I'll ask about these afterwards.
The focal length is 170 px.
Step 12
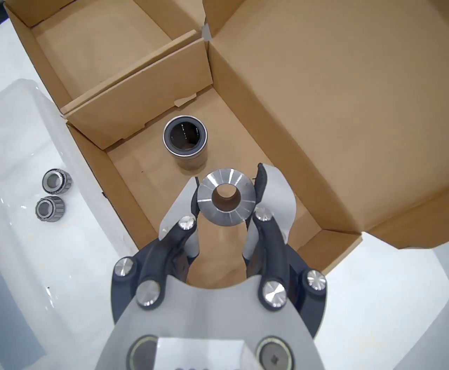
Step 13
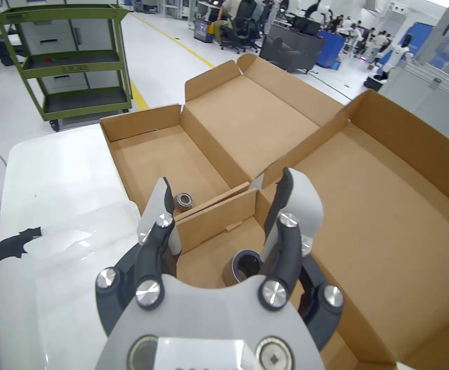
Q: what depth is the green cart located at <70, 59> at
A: The distance between the lens and the green cart located at <70, 59> is 106.9 centimeters.
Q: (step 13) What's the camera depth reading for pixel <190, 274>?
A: The distance from the camera to pixel <190, 274> is 27.2 centimeters.
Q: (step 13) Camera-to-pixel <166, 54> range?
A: From where the picture was taken, pixel <166, 54> is about 252.9 centimeters away.
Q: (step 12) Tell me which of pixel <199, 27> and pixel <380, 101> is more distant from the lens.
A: Checking pixel <199, 27> against pixel <380, 101>, the farther from the camera turns out to be pixel <199, 27>.
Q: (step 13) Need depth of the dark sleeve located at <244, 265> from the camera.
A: The camera's distance to the dark sleeve located at <244, 265> comes out to 24.5 centimeters.
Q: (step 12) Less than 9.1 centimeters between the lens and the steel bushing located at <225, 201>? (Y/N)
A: N
